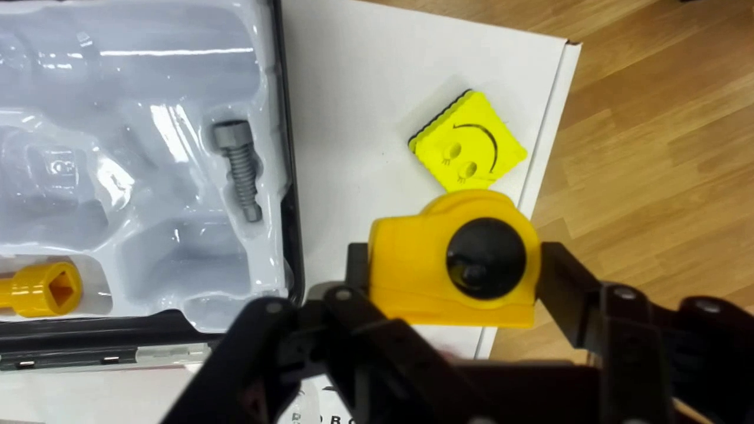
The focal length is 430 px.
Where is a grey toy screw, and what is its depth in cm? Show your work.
Position in the image: (241, 168)
Edges: (229, 121), (250, 222)
Span in the image = √((250 - 229)² + (222 - 121)²) = 103 px
Physical span ≈ 5.3 cm
Distance = focal length × physical span / span in the image = 430 × 5.3 / 103 = 22.1 cm
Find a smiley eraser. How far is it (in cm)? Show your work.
Position in the image: (472, 142)
Edges: (441, 113), (494, 182)
Span in the image = √((494 - 441)² + (182 - 113)²) = 87 px
Physical span ≈ 5.2 cm
Distance = focal length × physical span / span in the image = 430 × 5.2 / 87 = 25.7 cm
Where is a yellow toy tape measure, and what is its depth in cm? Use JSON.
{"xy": [436, 265], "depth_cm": 15.8}
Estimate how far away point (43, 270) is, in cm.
23.4
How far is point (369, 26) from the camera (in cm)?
24.9
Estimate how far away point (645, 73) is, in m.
0.38
